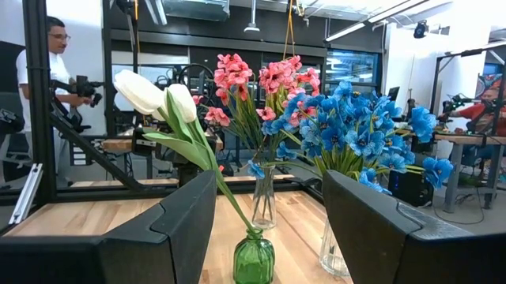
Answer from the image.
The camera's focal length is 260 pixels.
[INFO] the white flower located at (x=185, y=106) overall length (centimeters): 4.4
[INFO] more distant: the green vase located at (x=254, y=253) or the blue blossom located at (x=255, y=172): blue blossom
[INFO] measured depth of the white flower located at (x=185, y=106) (centimeters): 27.1
